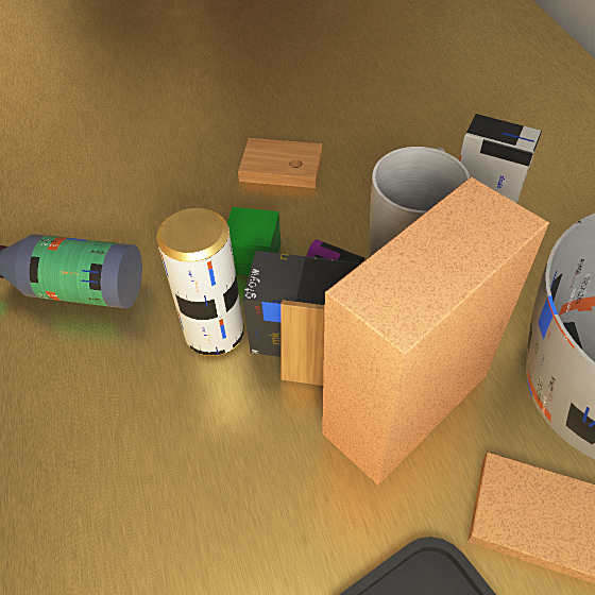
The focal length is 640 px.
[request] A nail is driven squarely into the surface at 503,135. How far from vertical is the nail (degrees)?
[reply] 0
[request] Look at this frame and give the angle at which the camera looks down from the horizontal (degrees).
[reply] 53
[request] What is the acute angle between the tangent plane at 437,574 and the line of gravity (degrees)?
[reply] 90
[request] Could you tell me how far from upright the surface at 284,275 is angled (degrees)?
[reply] 90
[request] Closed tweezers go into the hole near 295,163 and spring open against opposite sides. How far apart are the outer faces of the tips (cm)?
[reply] 1.4
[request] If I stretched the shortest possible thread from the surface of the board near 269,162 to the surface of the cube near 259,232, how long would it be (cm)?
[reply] 8.3
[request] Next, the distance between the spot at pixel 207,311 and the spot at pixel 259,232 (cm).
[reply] 11.5
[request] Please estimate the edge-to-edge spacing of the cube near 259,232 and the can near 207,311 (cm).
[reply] 4.3
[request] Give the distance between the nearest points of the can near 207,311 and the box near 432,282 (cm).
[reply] 10.9
